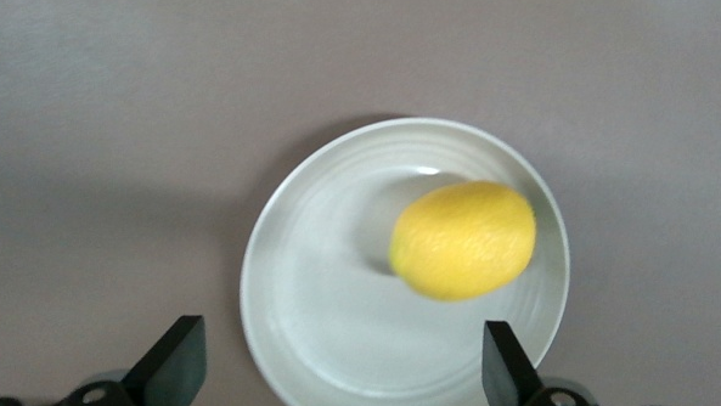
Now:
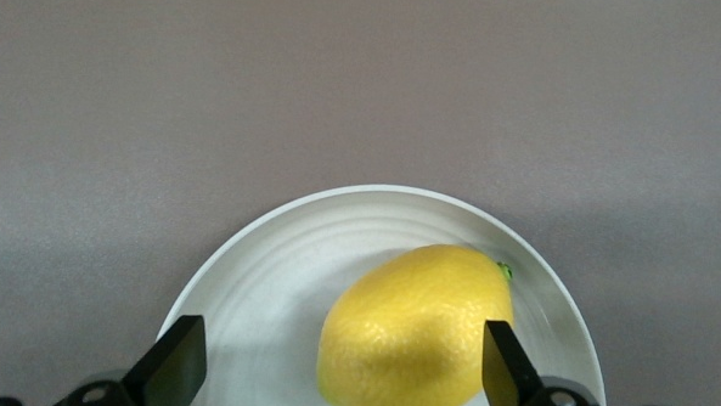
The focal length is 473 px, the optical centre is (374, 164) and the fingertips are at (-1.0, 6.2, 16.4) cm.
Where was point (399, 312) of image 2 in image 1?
[468, 226]
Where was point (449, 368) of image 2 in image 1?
[489, 270]
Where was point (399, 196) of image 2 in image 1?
[474, 136]
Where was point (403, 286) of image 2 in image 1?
[475, 208]
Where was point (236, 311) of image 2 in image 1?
[325, 186]
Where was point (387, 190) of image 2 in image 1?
[467, 130]
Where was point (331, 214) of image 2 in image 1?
[415, 134]
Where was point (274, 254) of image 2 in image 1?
[364, 152]
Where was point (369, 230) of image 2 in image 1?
[439, 154]
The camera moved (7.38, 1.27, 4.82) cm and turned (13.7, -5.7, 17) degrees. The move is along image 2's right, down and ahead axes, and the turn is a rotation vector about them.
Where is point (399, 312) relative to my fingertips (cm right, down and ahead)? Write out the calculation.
Match in image 1: (468, 226)
Lens distortion: small
Without the rotation = (468, 226) rotated by (-13.7, 5.7, -17) degrees = (557, 308)
Shift in x = 557 - 399 = 158 px
Pixels from centre = 557 - 374 = 183 px
Depth = (focal length · move right - pixels from centre · move ahead) / shift = (473 · 7.38 - 183 · 4.82) / 158 = (3490.74 - 882.06) / 158 = 2608.68 / 158 = 16.5 cm
Right of the camera = (x - centre x) · depth / focal length = (399 - 374) · 16.5 / 473 = 0.9 cm
Down from the camera = (y - centre y) · depth / focal length = (312 - 164) · 16.5 / 473 = 5.2 cm
Offset = (right, down, depth) - fingertips = (0.9, 5.2, 16.5) - (-1.0, 6.2, 16.4) = (1.9, -1.0, 0.1) cm
If I closed now, would that point be between the fingertips? yes
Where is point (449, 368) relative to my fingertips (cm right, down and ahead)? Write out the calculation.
Match in image 1: (489, 270)
Lens distortion: small
Without the rotation = (489, 270) rotated by (-13.7, 5.7, -17) degrees = (599, 350)
Shift in x = 599 - 449 = 150 px
Pixels from centre = 599 - 374 = 225 px
Depth = (focal length · move right - pixels from centre · move ahead) / shift = (473 · 7.38 - 225 · 4.82) / 150 = (3490.74 - 1084.5) / 150 = 2406.24 / 150 = 16.0 cm
Right of the camera = (x - centre x) · depth / focal length = (449 - 374) · 16.0 / 473 = 2.5 cm
Down from the camera = (y - centre y) · depth / focal length = (368 - 164) · 16.0 / 473 = 6.9 cm
Offset = (right, down, depth) - fingertips = (2.5, 6.9, 16.0) - (-1.0, 6.2, 16.4) = (3.5, 0.7, -0.4) cm
If I closed now, would that point be between the fingertips? maybe
